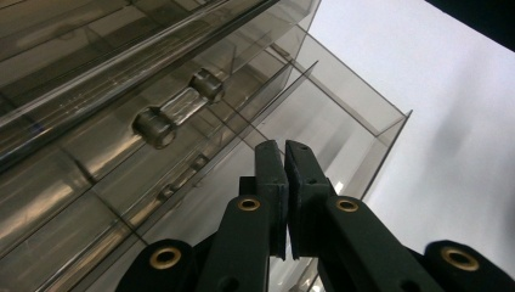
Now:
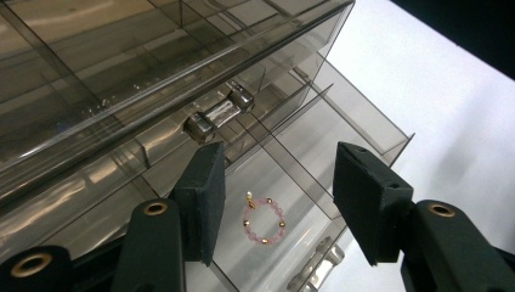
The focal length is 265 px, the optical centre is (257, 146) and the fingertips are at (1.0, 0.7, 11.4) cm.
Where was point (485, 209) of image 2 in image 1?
[484, 184]
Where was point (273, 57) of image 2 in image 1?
[244, 33]
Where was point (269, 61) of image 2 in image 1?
[238, 37]
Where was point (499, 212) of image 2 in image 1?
[499, 185]
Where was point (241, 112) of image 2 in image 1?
[207, 103]
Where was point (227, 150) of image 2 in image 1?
[204, 146]
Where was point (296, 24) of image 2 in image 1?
out of view
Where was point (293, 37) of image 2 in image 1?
[263, 5]
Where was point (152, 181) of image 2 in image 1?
[108, 197]
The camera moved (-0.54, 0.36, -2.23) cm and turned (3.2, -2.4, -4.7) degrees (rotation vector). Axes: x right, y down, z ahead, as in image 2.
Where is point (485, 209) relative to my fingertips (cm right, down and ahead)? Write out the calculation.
Same point in image 1: (484, 184)
Lens distortion: small
With the camera's turn undone = (484, 184) rotated by (-3.2, 2.4, 4.7) degrees = (502, 221)
Shift in x = 502 - 485 = 17 px
Pixels from centre = 502 - 257 = 245 px
Depth = (focal length × move right - pixels from centre × move ahead) / shift = (265 × (-0.54) - 245 × (-2.23)) / 17 = (-143.1 - (-546.35)) / 17 = 403.25 / 17 = 23.7 cm
Right of the camera ≈ 20.6 cm
Down from the camera ≈ 5.8 cm
Offset = (right, down, depth) - fingertips = (20.6, 5.8, 23.7) - (1.0, 0.7, 11.4) = (19.6, 5.1, 12.3) cm
Between the fingers? no
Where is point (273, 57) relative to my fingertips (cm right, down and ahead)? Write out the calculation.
Same point in image 1: (244, 33)
Lens distortion: small
With the camera's turn undone = (244, 33) rotated by (-3.2, 2.4, 4.7) degrees = (264, 50)
Shift in x = 264 - 273 = -9 px, too small to triangulate
Depth by eye ≈ 13.1 cm
Right of the camera = (x - centre x) × depth / focal length = (273 - 257) × 13.1 / 265 = 0.8 cm
Down from the camera = (y - centre y) × depth / focal length = (57 - 146) × 13.1 / 265 = -4.4 cm
Offset = (right, down, depth) - fingertips = (0.8, -4.4, 13.1) - (1.0, 0.7, 11.4) = (-0.2, -5.1, 1.7) cm
Between the fingers? no
